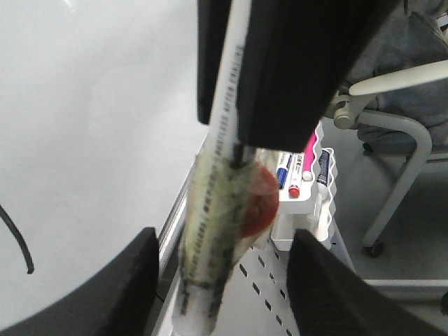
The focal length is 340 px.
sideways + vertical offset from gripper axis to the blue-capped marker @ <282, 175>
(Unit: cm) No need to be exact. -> 9 right and 13 down
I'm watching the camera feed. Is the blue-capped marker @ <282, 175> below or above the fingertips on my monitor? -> above
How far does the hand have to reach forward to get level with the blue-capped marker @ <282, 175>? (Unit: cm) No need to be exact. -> 36
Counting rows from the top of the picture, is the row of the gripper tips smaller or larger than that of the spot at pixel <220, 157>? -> larger
